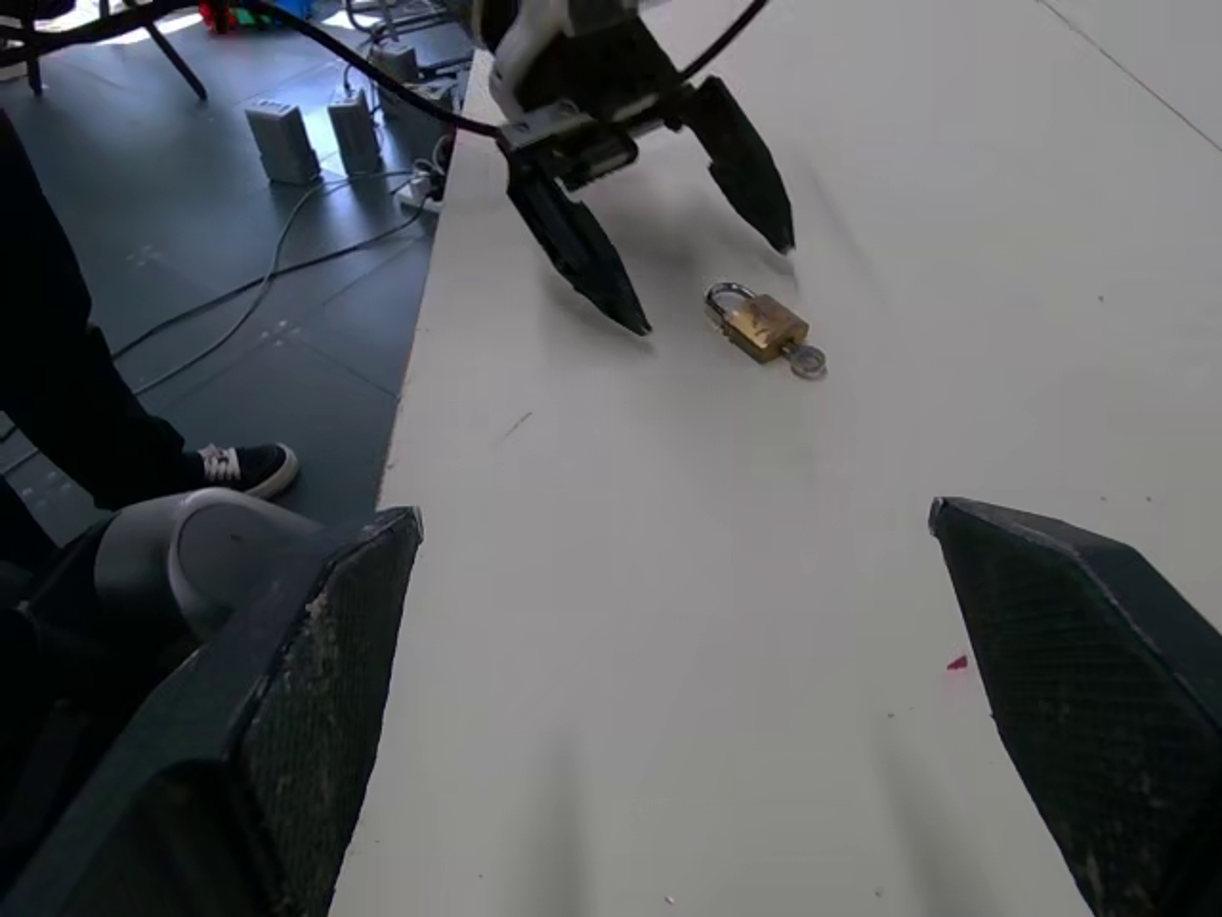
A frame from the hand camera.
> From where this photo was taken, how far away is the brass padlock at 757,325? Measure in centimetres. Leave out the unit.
26.6
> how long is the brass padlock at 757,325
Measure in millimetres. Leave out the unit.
53
